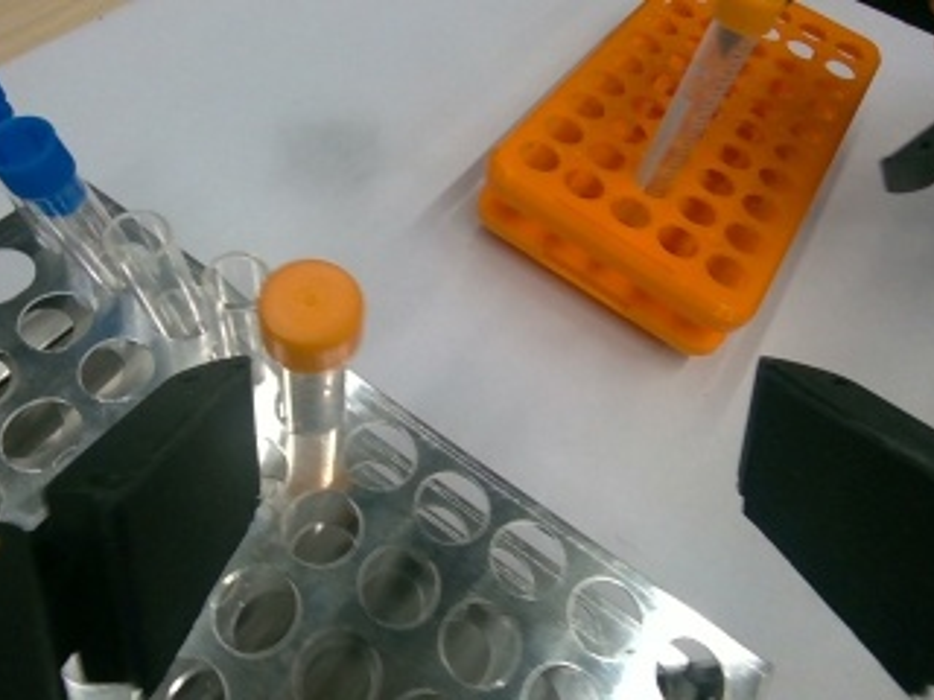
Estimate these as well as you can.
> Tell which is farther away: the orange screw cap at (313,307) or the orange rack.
the orange rack
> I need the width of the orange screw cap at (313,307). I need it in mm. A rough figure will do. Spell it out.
twenty millimetres
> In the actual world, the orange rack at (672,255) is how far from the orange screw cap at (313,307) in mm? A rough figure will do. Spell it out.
one hundred ninety-two millimetres
